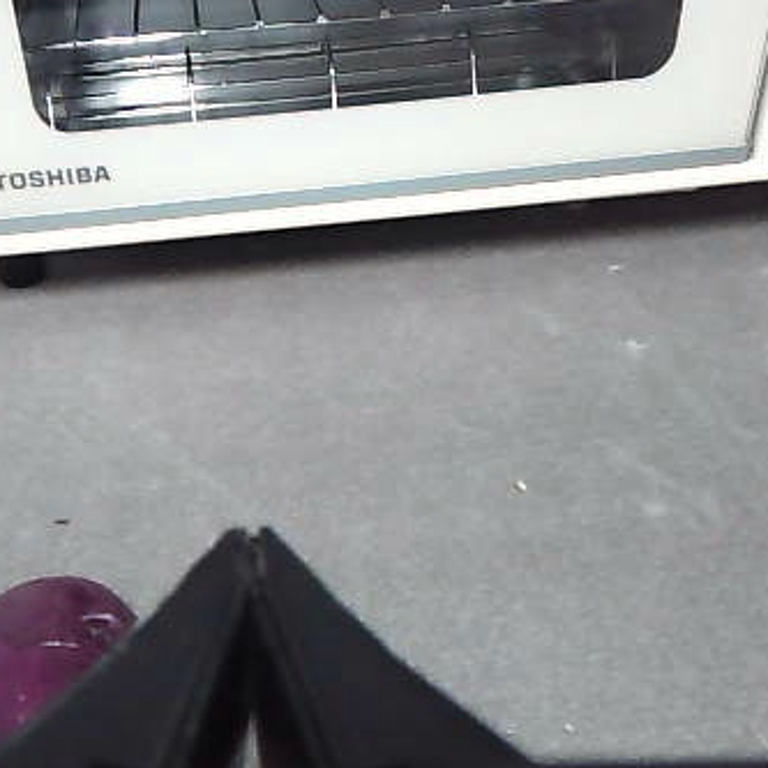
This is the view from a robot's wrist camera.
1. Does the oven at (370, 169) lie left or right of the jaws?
Right for the oven at (370, 169).
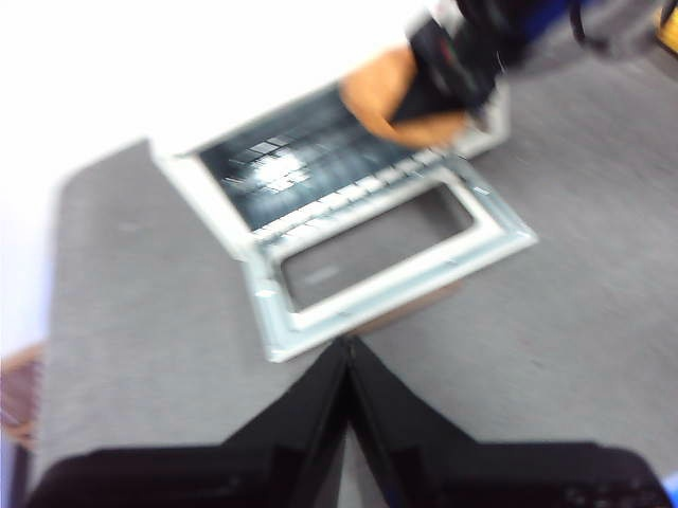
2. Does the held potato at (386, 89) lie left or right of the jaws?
Right for the held potato at (386, 89).
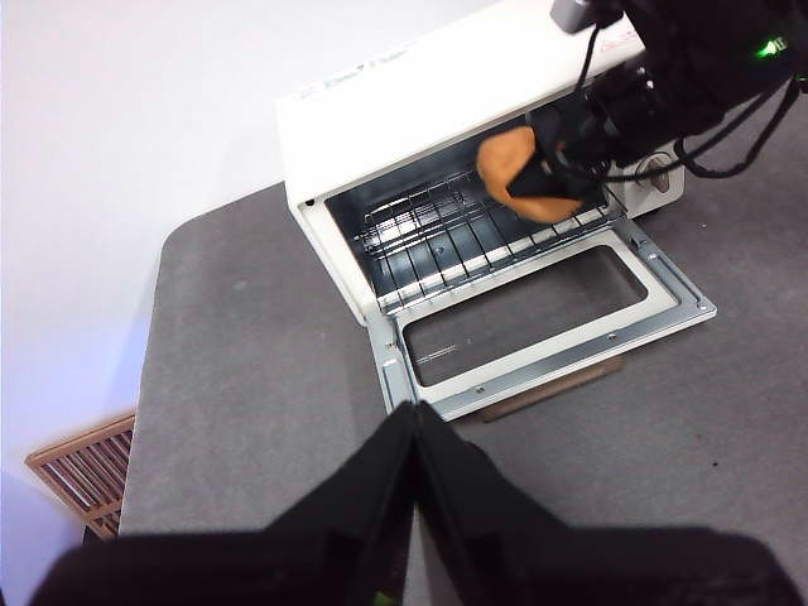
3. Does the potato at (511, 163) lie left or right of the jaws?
Right for the potato at (511, 163).
